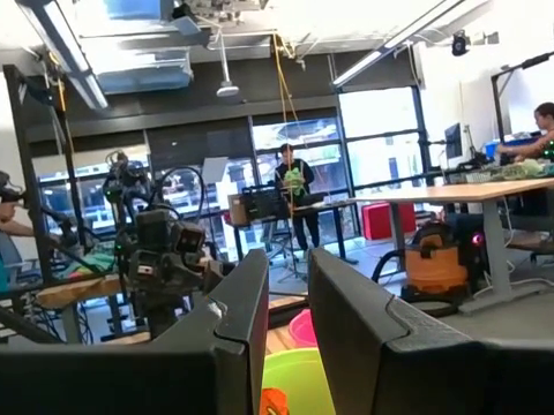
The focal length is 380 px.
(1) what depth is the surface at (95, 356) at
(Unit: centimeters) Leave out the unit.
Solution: 3.3
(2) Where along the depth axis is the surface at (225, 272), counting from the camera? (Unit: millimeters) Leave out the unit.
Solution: 615
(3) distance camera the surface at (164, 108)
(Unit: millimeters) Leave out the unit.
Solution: 4599
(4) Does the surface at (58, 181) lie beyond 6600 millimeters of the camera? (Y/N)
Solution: N
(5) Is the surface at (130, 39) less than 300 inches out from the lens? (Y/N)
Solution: Y
